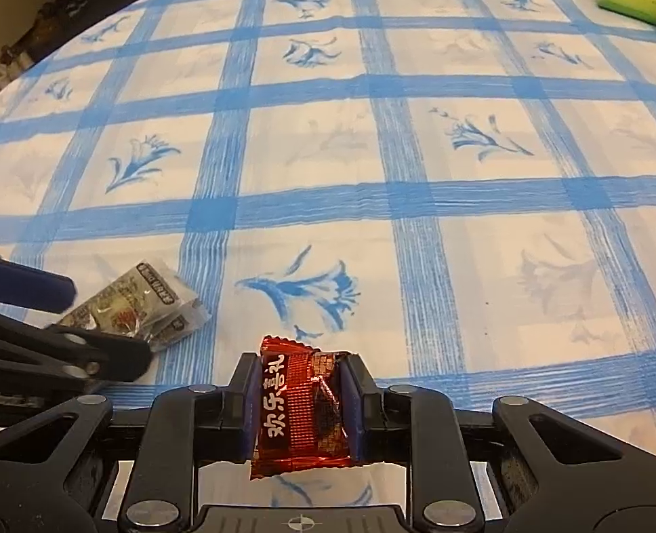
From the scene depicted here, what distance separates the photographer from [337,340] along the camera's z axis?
22.6cm

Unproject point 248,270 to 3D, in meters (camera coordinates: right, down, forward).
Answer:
(-0.040, 0.002, 0.253)

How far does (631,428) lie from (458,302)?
0.10 metres

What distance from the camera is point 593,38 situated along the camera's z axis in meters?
0.40

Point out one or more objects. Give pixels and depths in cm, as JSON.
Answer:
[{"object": "red candy wrapper", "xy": [298, 418], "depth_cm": 13.1}]

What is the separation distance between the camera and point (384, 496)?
0.18 metres

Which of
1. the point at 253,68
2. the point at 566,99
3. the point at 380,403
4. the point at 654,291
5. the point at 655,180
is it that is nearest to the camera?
the point at 380,403

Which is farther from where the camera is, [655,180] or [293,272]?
[655,180]

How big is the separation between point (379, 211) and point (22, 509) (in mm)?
239

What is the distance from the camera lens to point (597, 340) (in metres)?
0.21

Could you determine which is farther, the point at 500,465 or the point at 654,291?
the point at 654,291

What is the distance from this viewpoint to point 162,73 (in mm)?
388

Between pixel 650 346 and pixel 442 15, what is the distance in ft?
1.16

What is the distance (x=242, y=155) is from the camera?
12.21 inches

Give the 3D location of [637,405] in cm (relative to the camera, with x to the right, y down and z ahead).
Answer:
(14.0, 6.3, 19.2)

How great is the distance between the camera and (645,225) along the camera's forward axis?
255 mm

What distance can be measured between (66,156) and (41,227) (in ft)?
0.24

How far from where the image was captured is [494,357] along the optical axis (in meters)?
0.21
